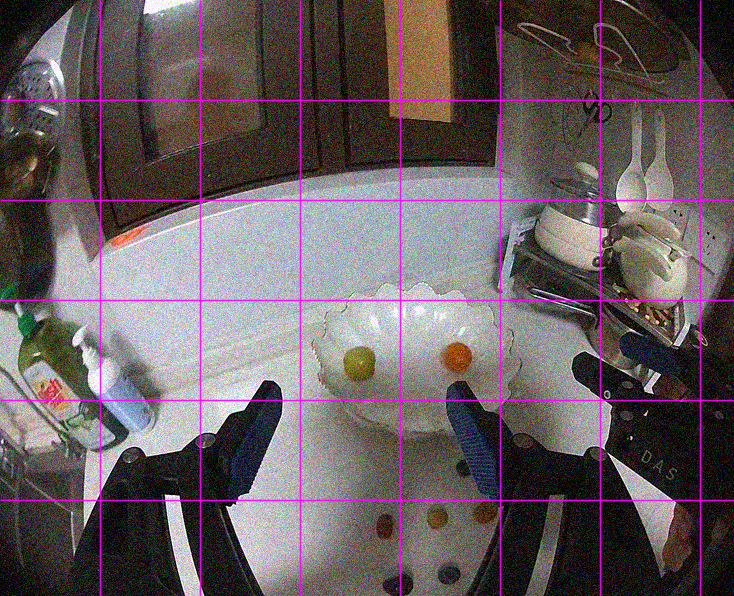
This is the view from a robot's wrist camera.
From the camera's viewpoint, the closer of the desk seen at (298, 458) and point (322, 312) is the desk seen at (298, 458).
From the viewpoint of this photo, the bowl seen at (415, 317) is 48 cm away.
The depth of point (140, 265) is 29 cm.
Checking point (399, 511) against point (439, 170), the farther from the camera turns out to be point (439, 170).
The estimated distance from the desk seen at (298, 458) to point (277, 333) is 20 cm.
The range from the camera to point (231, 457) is 7 cm.
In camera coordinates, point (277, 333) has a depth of 43 cm.
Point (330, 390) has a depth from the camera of 32 cm.
